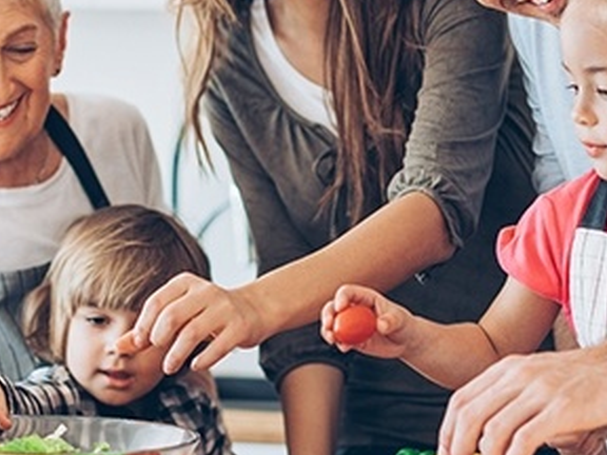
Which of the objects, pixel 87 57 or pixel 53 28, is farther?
pixel 87 57

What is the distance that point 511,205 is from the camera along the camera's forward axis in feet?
7.01

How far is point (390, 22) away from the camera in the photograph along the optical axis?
6.78 feet

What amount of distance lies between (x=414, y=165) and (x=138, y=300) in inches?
12.2

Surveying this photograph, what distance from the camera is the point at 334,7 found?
2093mm

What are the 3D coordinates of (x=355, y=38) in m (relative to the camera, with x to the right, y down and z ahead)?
(0.05, -0.20, 2.06)

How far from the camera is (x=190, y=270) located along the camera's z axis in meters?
2.04

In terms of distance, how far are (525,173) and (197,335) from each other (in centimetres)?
66

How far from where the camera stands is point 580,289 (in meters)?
1.64

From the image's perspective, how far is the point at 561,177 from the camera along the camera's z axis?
2025 mm

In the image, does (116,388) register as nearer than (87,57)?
Yes

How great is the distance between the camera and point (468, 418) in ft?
4.34

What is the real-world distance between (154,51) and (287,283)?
1.99 meters

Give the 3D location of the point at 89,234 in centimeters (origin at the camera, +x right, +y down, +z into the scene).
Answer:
(-22, 1, 203)

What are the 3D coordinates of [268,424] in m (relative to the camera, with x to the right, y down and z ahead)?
(-0.05, 0.30, 3.02)

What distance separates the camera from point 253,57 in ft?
7.05

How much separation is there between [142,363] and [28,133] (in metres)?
0.28

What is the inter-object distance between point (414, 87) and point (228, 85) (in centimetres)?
21

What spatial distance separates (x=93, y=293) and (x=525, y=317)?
49 centimetres

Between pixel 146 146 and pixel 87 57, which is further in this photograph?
pixel 87 57

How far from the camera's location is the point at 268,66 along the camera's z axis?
2160 millimetres
